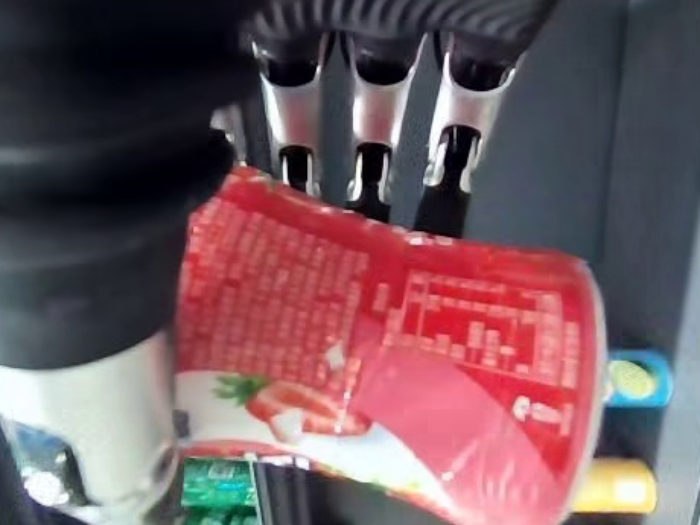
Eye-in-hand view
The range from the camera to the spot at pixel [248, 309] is 93 millimeters.
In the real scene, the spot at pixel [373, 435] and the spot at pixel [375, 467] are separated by 7 millimeters, point to point.
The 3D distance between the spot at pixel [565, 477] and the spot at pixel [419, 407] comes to 28 millimeters.
